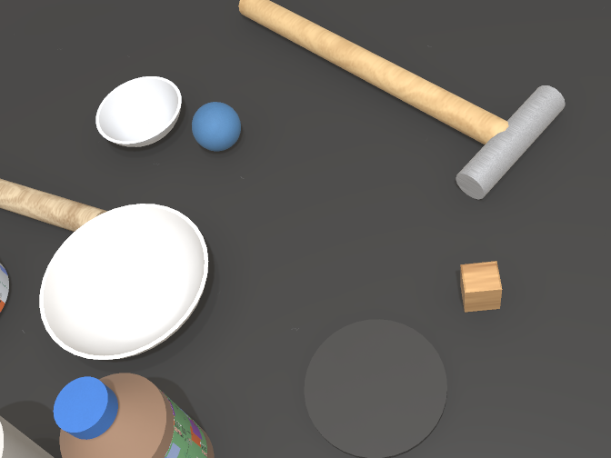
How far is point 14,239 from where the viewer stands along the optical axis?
0.606 metres

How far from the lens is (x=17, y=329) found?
555mm

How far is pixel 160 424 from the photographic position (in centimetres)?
38.8

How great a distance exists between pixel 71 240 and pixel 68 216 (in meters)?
0.036

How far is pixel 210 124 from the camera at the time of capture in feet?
1.910

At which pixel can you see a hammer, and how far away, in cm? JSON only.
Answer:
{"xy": [425, 96], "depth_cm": 57.5}

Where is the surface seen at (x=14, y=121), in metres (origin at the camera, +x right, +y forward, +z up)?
(-0.289, 0.688, 0.107)

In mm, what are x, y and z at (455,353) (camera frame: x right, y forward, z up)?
(104, 475, -86)

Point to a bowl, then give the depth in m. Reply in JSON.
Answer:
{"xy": [124, 282], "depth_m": 0.555}

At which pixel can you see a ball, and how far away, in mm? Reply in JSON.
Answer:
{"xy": [215, 126], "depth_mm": 582}

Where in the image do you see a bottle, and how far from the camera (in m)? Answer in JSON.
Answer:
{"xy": [125, 421], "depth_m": 0.374}

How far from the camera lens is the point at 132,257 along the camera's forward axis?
565 mm

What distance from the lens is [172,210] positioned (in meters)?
0.545

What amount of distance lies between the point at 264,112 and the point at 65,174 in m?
0.192

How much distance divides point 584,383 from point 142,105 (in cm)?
45.5

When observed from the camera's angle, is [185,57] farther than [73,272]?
Yes

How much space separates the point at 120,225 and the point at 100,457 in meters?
0.231

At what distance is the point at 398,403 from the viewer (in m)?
0.460

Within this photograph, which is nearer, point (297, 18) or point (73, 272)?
point (73, 272)

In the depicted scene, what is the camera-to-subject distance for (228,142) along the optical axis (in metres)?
0.594
